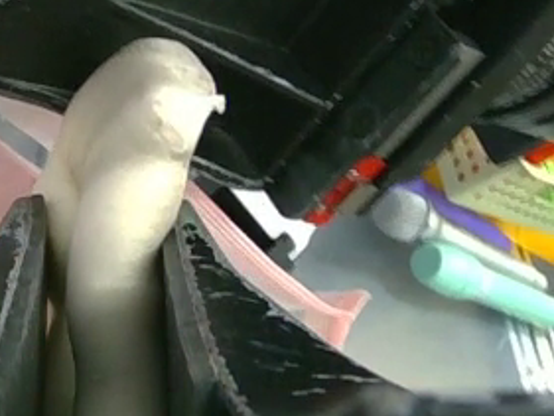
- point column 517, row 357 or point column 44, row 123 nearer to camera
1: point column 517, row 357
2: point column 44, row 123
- 2
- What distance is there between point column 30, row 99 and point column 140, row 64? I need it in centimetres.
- 2.7 centimetres
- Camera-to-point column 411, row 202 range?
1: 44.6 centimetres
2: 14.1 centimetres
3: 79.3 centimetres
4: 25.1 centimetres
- 3
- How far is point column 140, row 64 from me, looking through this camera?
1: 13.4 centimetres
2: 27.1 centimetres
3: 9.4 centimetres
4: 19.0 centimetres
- 1
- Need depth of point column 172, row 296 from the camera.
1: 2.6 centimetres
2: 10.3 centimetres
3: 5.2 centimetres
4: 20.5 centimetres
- 2
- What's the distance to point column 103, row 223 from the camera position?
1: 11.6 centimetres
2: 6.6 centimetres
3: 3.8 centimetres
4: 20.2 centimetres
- 1
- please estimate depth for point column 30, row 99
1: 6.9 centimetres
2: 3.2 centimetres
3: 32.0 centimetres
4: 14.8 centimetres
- 4
